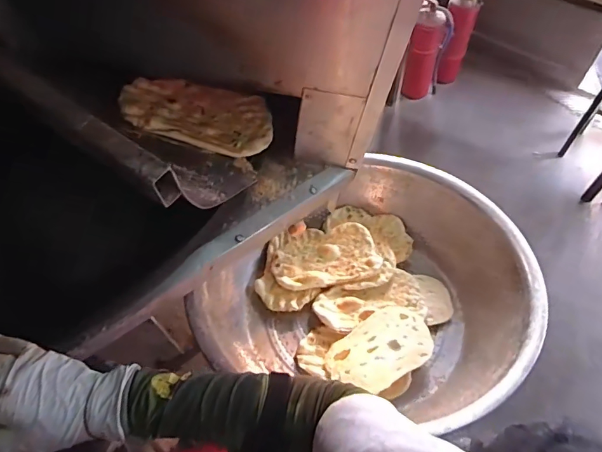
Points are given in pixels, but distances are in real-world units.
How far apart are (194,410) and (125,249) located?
1.101 ft

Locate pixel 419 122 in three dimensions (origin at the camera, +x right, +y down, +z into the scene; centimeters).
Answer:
(59.0, -51.8, 214.1)

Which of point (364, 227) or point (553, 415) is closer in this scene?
point (364, 227)

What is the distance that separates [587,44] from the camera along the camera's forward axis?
1920 millimetres

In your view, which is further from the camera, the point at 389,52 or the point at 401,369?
the point at 401,369

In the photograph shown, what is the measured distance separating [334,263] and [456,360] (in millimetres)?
334

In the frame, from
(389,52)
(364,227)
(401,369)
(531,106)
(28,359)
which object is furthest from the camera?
(531,106)

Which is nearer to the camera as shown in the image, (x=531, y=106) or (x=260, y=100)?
(x=260, y=100)

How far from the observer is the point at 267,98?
0.74 metres

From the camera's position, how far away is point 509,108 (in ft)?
6.72

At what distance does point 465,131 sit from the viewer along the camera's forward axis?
2.10m

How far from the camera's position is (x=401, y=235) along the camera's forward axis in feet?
3.52

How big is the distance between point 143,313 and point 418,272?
2.261 ft

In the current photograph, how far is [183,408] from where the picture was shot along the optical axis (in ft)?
1.24

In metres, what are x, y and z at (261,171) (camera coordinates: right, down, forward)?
(-0.071, -0.097, 0.767)

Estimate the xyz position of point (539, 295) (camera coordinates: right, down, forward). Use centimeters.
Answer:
(43.3, 12.6, 78.0)

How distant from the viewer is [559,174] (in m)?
1.92

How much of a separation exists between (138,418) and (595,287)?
1690mm

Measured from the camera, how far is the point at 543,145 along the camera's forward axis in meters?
1.97

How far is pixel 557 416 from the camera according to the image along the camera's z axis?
1401 millimetres

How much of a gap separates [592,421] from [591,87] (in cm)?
165.6

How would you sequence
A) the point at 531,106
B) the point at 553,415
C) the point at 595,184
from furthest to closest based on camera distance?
the point at 531,106 → the point at 595,184 → the point at 553,415

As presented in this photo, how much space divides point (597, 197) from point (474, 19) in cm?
94.3
